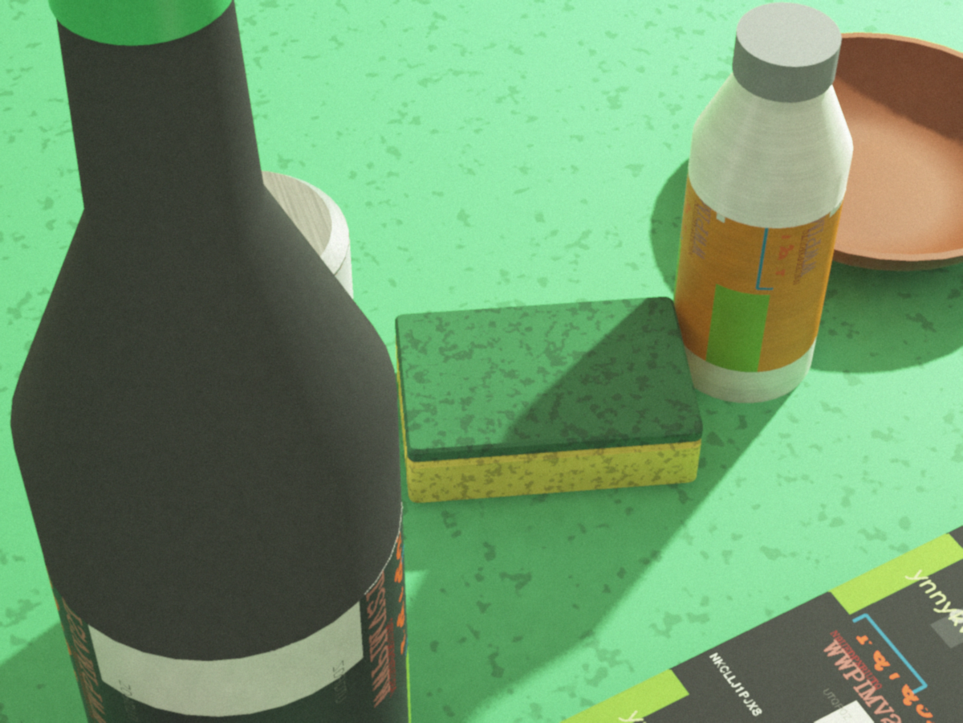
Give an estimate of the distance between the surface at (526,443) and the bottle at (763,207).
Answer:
101 mm
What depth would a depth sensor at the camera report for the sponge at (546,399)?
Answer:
586 mm
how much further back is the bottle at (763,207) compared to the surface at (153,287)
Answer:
232 mm
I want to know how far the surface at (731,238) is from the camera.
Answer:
571 mm
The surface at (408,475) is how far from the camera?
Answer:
584 mm
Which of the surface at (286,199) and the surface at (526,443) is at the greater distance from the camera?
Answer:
the surface at (526,443)
